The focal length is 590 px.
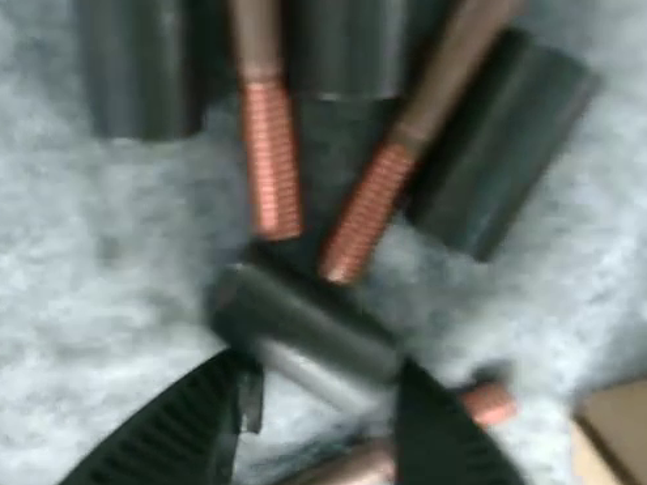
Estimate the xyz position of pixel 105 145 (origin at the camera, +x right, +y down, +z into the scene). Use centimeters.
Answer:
(-4.0, -1.8, 10.7)

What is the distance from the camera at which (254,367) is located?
12.1 cm

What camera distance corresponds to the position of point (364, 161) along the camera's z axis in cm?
11.3

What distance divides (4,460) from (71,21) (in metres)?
0.10

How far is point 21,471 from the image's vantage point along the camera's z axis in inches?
5.35

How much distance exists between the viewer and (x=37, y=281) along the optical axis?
11.7 centimetres

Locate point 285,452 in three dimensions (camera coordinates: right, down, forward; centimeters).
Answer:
(-0.9, 5.1, 14.2)

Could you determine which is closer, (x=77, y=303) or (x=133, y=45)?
(x=133, y=45)

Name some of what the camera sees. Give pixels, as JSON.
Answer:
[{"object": "short dark sleeve", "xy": [299, 326]}]

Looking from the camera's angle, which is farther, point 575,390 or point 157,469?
point 575,390

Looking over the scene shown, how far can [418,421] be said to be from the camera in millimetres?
107

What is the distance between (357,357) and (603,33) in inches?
2.93

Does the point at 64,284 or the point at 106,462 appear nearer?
the point at 106,462

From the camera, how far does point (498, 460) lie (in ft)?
0.32

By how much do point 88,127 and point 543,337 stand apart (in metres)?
0.10

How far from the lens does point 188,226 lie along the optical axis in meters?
0.11

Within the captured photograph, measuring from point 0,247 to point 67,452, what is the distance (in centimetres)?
5.2

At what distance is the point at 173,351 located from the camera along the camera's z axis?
4.94 inches
